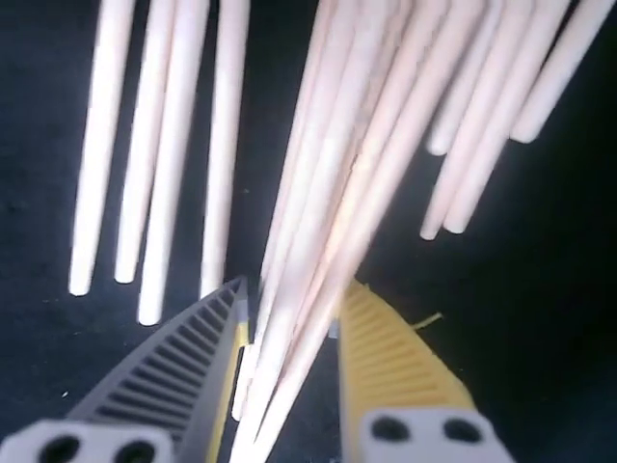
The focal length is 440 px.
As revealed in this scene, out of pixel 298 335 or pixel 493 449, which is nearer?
pixel 493 449

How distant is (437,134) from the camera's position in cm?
10.7

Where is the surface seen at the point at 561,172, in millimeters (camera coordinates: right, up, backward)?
(67, 14, -112)

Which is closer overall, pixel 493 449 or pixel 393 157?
pixel 493 449

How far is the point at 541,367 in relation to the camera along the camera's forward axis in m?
0.136

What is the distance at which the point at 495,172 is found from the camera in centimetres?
11.3

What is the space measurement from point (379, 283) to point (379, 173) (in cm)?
3.8

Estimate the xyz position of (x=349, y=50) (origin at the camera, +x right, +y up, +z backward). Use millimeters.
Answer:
(11, 36, -91)

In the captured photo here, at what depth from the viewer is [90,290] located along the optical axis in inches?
5.17

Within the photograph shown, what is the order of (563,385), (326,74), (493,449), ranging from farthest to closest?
(563,385) > (326,74) > (493,449)

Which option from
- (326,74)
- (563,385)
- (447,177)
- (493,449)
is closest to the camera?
(493,449)

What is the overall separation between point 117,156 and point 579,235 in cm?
12.5

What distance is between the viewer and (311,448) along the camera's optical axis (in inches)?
6.03

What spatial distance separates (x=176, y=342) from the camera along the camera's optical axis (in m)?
0.098

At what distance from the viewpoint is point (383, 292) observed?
5.05 inches

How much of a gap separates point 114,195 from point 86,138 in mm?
16

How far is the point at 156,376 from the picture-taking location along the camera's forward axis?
0.291 ft

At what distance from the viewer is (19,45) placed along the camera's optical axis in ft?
0.343

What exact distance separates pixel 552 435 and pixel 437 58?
0.130 m

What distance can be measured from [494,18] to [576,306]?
8.5 cm

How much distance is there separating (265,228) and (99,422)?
0.203ft

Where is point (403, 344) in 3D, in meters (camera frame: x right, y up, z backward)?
(0.023, -0.026, -0.097)

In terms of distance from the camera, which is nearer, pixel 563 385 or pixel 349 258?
pixel 349 258
